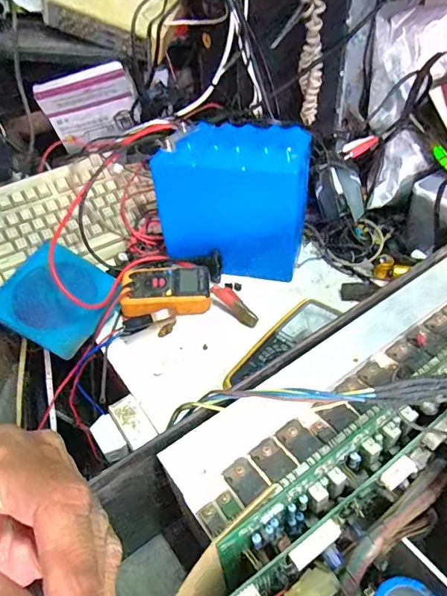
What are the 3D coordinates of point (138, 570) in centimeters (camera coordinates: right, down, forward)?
(-6.8, 22.0, 34.3)

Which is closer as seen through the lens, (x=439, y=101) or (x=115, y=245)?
(x=439, y=101)

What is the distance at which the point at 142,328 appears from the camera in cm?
53.1

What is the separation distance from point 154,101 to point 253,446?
1.904ft

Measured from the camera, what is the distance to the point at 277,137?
0.527 meters

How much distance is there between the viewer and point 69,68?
0.711m

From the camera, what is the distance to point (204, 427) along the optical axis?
0.298 m

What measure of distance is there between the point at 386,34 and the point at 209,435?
579 millimetres

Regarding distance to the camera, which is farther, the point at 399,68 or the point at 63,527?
the point at 399,68

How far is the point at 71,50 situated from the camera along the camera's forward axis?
0.708m

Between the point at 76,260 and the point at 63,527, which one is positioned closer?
the point at 63,527

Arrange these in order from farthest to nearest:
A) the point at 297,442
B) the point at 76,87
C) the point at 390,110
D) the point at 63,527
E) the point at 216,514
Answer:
the point at 76,87 → the point at 390,110 → the point at 297,442 → the point at 216,514 → the point at 63,527

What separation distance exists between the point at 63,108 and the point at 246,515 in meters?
0.729

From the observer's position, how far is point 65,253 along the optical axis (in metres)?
0.616

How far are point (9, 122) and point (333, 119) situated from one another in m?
0.565

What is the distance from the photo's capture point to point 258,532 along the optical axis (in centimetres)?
26.6

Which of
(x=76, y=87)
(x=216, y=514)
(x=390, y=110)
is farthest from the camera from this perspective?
(x=76, y=87)

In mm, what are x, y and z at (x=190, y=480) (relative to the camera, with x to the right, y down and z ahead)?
(-21, 118, 277)

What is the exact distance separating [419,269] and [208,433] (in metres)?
0.241

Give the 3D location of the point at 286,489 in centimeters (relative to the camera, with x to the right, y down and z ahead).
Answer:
(4.0, 12.0, 26.8)

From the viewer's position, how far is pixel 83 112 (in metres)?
0.765

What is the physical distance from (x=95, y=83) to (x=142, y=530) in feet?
2.220

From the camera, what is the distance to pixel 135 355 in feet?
1.701
